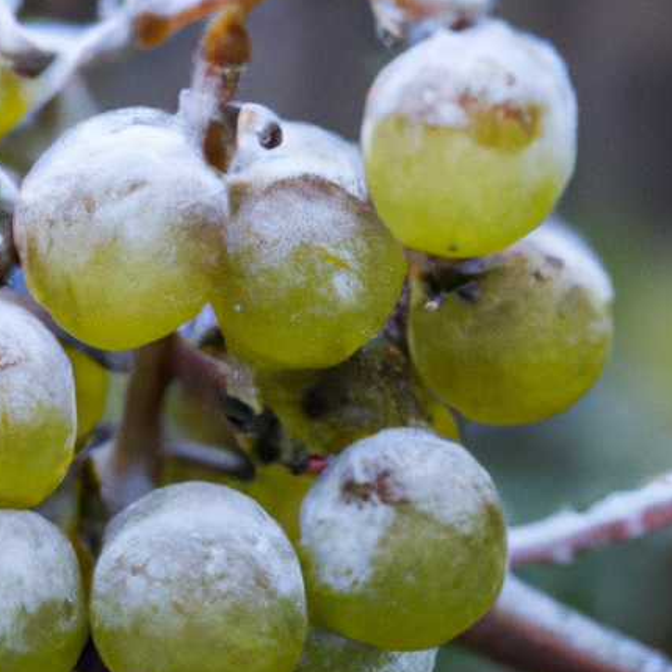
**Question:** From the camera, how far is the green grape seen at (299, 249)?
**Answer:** 10.8 cm

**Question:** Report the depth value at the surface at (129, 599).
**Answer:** 10.4 cm

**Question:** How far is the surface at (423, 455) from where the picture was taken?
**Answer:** 10.9 cm

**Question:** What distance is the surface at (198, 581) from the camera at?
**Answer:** 10.3 cm

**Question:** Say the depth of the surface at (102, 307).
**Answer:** 10.6 cm

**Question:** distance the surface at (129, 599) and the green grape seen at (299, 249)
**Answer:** 2.3 cm

